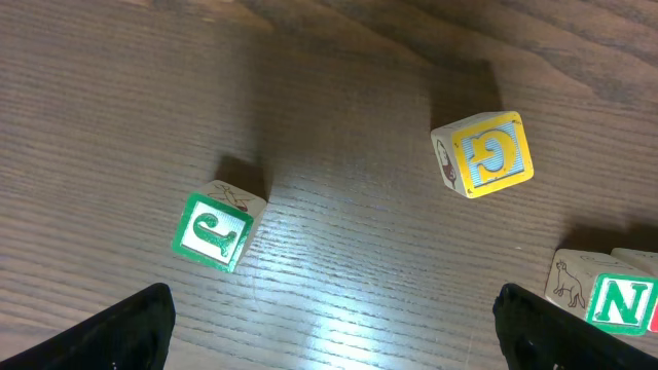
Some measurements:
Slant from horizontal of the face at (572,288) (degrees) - 89°
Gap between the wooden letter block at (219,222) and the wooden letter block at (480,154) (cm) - 8.6 cm
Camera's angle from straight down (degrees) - 10°
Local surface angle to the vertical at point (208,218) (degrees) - 90°
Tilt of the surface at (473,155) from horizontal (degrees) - 1°
